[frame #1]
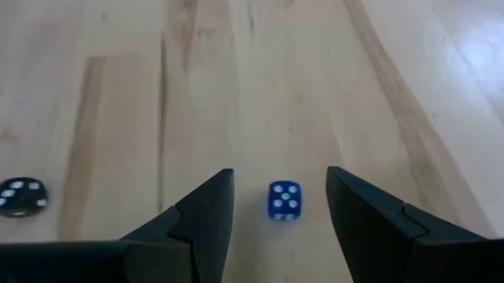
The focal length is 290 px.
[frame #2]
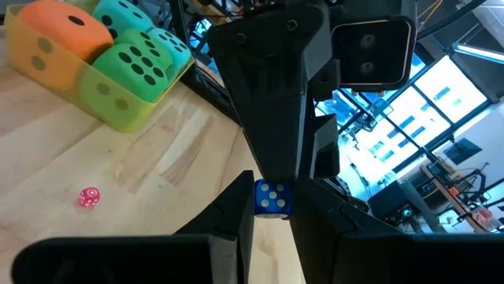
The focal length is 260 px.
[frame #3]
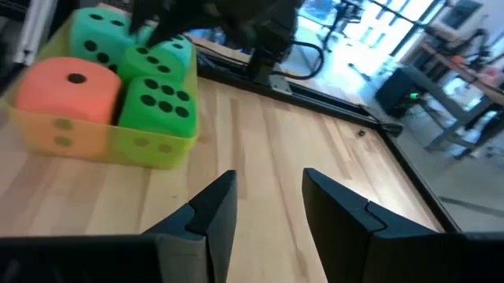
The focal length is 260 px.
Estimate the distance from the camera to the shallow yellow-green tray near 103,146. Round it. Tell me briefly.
Estimated at 28 centimeters.
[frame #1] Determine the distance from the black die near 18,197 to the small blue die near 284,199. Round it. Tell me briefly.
Around 11 centimeters.
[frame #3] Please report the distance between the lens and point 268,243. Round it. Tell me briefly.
Its depth is about 31 centimeters.
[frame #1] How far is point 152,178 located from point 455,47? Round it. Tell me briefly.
Straight line: 19 centimeters.
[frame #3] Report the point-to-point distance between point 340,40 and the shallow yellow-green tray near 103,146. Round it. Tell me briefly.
It comes to 503 centimeters.
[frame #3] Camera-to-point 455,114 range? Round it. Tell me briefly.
Somewhere near 282 centimeters.
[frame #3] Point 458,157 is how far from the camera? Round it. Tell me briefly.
Depth: 318 centimeters.
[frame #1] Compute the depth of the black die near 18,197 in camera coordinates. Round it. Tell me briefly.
The camera is 12 centimeters from the black die near 18,197.
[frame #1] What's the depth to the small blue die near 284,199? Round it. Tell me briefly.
That's 11 centimeters.
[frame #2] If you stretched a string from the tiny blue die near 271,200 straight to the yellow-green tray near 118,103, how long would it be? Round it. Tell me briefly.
The distance is about 29 centimeters.
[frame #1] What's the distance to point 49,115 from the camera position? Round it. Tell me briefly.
About 15 centimeters.
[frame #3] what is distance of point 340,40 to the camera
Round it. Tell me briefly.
It's about 461 centimeters away.
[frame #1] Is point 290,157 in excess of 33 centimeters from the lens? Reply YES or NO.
NO
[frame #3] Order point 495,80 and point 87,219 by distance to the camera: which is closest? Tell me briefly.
Point 87,219 is in front.
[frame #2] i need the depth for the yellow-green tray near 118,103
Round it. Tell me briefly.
It's roughly 32 centimeters from the lens.
